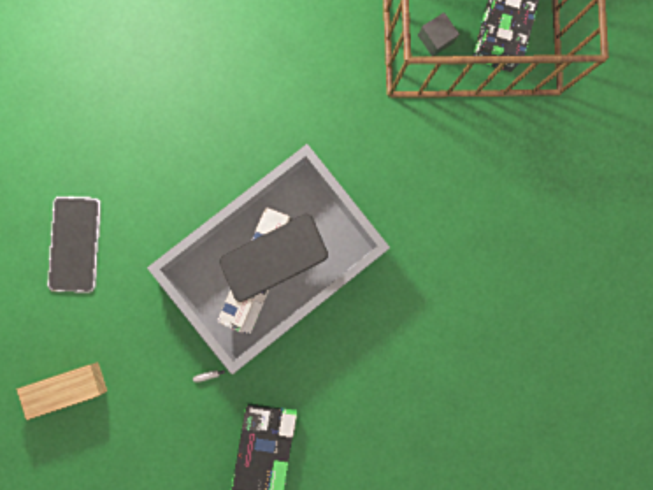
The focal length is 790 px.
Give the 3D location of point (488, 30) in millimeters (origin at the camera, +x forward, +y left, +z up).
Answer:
(1219, -252, 333)

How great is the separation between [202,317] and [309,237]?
220 mm

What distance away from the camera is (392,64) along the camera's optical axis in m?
1.252

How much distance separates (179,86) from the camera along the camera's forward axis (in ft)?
4.139

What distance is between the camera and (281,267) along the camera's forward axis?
1.163 meters

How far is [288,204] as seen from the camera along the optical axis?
4.119ft

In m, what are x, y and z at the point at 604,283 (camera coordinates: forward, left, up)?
(1.278, -0.455, -0.063)

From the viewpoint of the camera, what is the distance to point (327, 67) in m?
1.277

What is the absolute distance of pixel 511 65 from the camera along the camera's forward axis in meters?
1.264

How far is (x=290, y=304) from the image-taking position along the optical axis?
124.5cm

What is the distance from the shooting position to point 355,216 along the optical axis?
1187 mm

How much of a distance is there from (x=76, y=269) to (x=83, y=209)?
93 mm

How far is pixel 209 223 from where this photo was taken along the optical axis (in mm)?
1174

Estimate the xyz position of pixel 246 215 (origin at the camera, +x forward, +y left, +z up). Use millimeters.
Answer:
(1250, 126, 48)
